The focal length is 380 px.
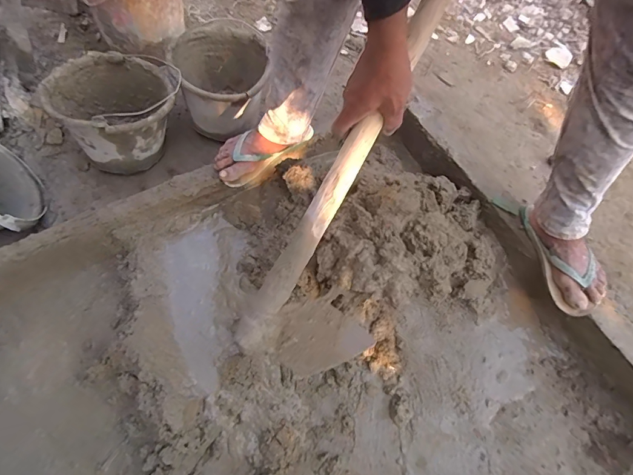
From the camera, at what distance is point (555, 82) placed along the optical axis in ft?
4.532

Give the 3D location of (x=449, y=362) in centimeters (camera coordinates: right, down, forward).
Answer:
(30.7, 29.4, 92.7)

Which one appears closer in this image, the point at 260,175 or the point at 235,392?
the point at 235,392

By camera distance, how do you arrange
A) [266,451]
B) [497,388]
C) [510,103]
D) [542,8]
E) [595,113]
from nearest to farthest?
[595,113], [266,451], [497,388], [510,103], [542,8]

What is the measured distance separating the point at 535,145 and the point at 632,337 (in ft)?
2.068

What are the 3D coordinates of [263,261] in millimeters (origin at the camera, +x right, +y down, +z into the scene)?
(-132, 57, 904)

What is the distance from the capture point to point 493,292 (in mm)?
986

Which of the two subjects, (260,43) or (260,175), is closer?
(260,175)

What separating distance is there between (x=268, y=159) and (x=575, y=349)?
0.855 meters

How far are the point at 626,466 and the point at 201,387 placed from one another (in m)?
0.921

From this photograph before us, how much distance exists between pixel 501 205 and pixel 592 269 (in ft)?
0.748

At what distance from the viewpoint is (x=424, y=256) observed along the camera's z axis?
0.841 m

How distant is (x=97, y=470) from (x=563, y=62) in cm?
186.5

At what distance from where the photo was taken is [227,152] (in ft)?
2.964

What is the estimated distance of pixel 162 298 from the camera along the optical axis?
857 millimetres

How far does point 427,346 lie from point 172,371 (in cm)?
59.1

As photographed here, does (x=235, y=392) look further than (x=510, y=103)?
No

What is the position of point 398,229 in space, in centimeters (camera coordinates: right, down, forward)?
(17.5, -1.7, 85.1)

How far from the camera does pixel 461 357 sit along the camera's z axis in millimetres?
933

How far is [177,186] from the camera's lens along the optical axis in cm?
88.2

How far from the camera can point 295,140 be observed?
914mm

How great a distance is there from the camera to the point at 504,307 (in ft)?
3.255

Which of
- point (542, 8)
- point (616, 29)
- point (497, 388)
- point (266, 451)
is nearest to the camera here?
point (616, 29)
